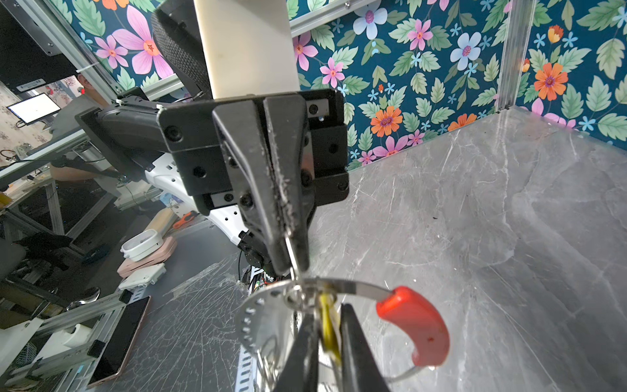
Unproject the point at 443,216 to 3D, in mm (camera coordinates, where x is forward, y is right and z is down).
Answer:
(480, 249, 55)

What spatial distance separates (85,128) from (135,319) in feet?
1.538

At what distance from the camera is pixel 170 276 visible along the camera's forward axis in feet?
2.031

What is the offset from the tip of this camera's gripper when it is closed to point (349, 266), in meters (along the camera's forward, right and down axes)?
(0.375, 0.047, 0.103)

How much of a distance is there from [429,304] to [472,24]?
29.38 inches

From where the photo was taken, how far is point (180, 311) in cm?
52.4

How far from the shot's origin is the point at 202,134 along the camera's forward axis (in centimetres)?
11.2

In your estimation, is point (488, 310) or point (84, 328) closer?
point (488, 310)

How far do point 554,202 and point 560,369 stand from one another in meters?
0.280

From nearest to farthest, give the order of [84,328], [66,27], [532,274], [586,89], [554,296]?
[554,296] < [532,274] < [66,27] < [586,89] < [84,328]

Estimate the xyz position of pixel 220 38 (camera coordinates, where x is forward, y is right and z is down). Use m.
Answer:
(0.106, -0.052, -0.068)

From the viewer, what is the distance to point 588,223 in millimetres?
378

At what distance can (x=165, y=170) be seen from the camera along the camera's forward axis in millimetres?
376

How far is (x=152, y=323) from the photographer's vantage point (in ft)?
1.723

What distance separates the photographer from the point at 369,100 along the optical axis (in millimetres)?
663

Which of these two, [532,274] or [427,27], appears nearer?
[532,274]

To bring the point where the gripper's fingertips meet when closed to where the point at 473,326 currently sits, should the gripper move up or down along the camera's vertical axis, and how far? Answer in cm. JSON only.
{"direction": "down", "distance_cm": 14.3}

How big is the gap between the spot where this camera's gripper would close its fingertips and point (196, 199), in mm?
100

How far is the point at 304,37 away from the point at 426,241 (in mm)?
533

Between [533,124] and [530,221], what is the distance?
1.077 feet

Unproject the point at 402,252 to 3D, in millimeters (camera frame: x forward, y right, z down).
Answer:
(452, 151, 122)

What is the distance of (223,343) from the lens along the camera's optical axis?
1.428 feet

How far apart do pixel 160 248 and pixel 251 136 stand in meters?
0.777

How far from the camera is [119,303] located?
0.590 m

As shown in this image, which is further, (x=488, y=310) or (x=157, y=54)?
(x=157, y=54)

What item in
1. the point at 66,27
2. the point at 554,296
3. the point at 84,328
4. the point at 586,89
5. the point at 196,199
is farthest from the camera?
the point at 84,328

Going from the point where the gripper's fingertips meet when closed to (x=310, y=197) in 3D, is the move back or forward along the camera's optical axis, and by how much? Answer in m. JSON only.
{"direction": "forward", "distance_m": 0.033}
